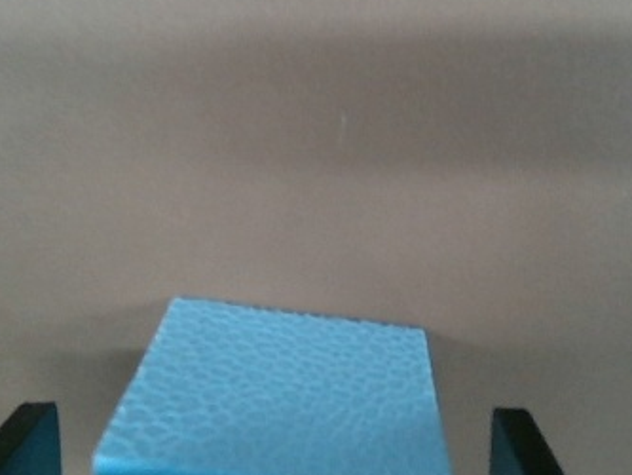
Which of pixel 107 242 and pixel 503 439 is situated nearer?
pixel 503 439

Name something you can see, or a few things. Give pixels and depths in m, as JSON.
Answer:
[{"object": "blue block", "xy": [268, 449], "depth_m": 0.133}]

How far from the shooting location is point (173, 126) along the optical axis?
160 mm

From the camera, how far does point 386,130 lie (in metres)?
0.159

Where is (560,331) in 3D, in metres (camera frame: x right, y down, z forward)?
(0.058, 0.022, 0.175)

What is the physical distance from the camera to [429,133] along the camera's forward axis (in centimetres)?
15.9

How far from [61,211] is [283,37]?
64 millimetres

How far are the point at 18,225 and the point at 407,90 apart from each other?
9.3cm

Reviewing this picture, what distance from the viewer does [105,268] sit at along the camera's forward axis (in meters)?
0.172

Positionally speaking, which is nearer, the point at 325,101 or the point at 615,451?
the point at 325,101

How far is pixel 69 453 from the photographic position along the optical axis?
18.9 cm

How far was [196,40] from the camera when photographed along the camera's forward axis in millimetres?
153

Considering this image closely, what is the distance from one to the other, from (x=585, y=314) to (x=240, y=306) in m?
0.081

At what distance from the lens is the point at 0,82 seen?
0.157 m

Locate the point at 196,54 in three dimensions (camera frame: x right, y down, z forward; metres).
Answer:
(-0.025, -0.039, 0.154)

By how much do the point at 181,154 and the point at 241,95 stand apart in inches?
0.75

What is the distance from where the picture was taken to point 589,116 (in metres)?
0.157

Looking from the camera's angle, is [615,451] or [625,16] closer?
[625,16]
